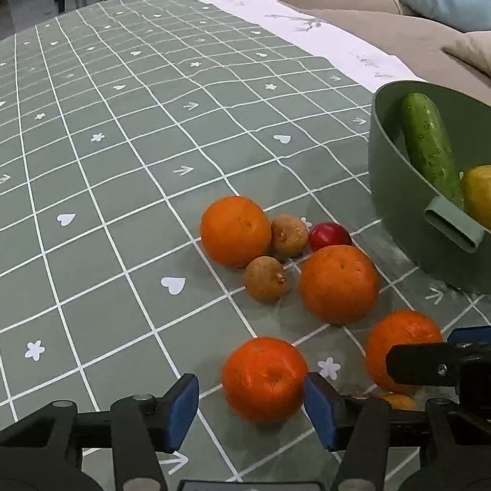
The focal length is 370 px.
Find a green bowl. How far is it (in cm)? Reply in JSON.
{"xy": [405, 212], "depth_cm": 20.4}
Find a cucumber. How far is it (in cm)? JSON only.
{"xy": [428, 146], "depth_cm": 22.8}
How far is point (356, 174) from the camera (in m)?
0.289
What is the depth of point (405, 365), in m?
0.141
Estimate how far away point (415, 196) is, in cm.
18.6
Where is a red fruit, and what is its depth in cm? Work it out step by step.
Location: (330, 235)
Edges: (308, 239), (348, 232)
Size in pixels = √((348 - 308)² + (239 - 232)²) = 41 px
Physical size ≈ 2.6 cm
Depth = focal length · physical size / size in pixels = 370 · 2.6 / 41 = 23.5 cm
